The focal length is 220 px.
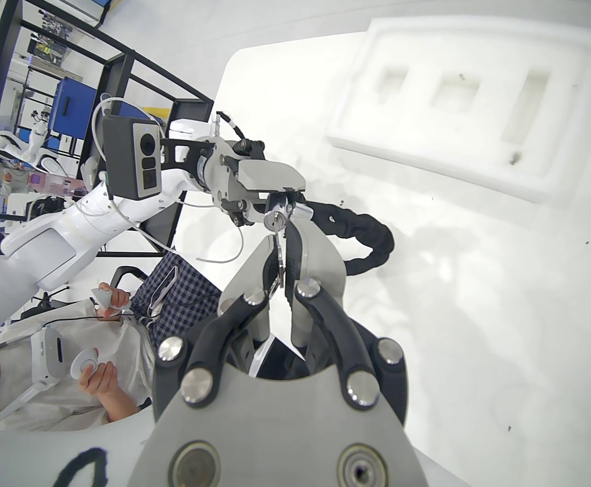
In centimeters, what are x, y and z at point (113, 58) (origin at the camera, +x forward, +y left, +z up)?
(79.4, 67.3, 69.5)

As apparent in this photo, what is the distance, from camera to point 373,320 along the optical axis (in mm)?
344

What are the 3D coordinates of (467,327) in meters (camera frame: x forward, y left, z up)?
(0.276, -0.239, -0.120)

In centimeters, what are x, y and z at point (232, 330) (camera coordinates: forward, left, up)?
(7.4, 1.8, -3.1)

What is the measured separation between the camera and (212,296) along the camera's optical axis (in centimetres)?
71.5

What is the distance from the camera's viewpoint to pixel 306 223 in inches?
4.57

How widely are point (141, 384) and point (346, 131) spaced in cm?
85.3

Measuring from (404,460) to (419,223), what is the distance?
1.075 ft

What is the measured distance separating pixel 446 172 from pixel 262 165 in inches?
10.08

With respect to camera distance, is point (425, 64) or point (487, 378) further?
point (425, 64)

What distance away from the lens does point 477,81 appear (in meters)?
0.26

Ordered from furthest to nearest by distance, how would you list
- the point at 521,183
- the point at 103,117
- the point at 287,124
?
the point at 287,124
the point at 521,183
the point at 103,117

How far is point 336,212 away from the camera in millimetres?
205

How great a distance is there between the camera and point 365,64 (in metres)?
0.34

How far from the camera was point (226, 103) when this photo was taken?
582mm

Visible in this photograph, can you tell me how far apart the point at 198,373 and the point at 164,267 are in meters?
0.83

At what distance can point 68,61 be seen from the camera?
382.3 cm

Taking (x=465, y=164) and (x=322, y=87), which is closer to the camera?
(x=465, y=164)

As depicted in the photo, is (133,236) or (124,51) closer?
(124,51)

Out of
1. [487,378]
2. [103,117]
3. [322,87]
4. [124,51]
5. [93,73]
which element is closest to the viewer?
[103,117]

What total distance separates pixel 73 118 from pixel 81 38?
408.1cm

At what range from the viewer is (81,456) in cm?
22.2
